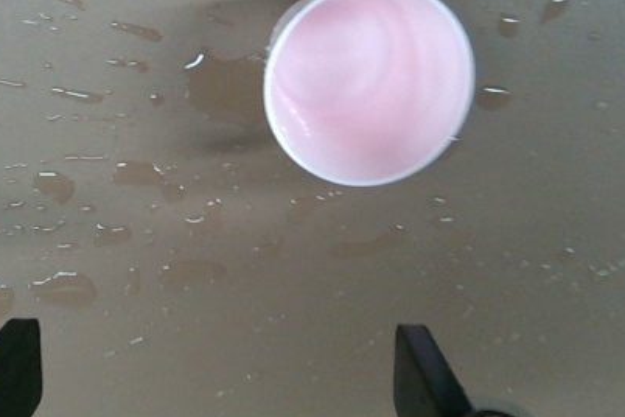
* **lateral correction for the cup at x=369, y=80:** right
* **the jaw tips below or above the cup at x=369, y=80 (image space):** below
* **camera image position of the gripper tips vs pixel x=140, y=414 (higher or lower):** higher
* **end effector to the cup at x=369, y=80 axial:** 14 cm
